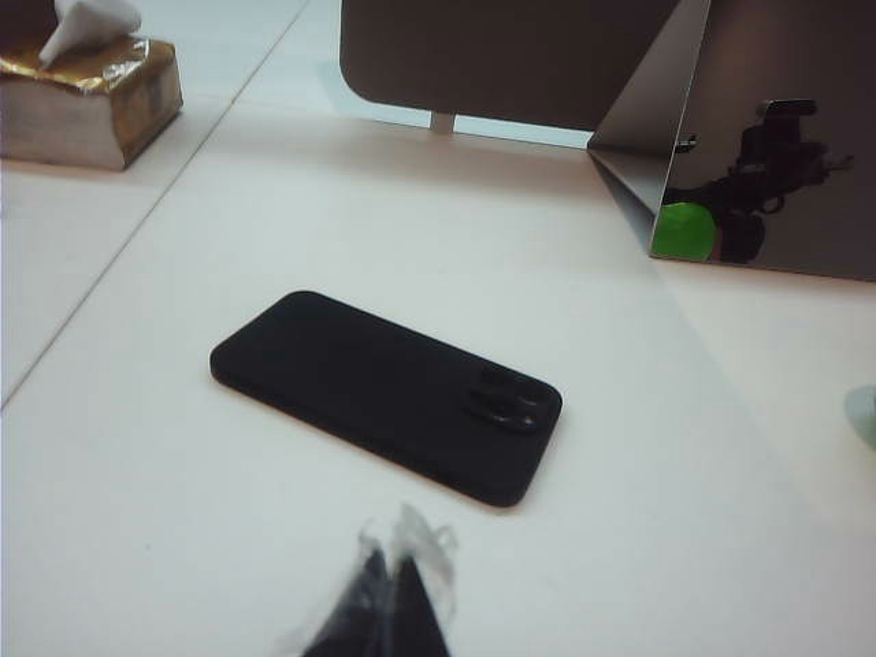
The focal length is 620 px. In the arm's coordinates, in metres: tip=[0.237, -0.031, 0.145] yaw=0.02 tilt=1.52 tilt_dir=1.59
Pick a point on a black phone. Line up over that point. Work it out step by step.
Black phone: pixel (448, 414)
Going straight down, the gripper lands: below the image
Offset right in the image ≈ 0.018 m
Offset up in the image ≈ 0.164 m
Image right, in the arm's axes = (cos(yaw), sin(yaw)) = (cos(0.02), sin(0.02)) = (1.000, 0.020)
Image up, in the arm's axes = (-sin(yaw), cos(yaw)) = (-0.020, 1.000)
Move = offset right × image right + offset up × image up = 0.018 × (1.000, 0.020) + 0.164 × (-0.020, 1.000) = (0.015, 0.164) m
Goal = tip + move = (0.237, -0.031) + (0.015, 0.164) = (0.252, 0.133) m
Length of the move = √(0.015² + 0.164²) = 0.165 m
Lined up before the move (within 0.02 m)? 0.165 ≥ 0.02, so no
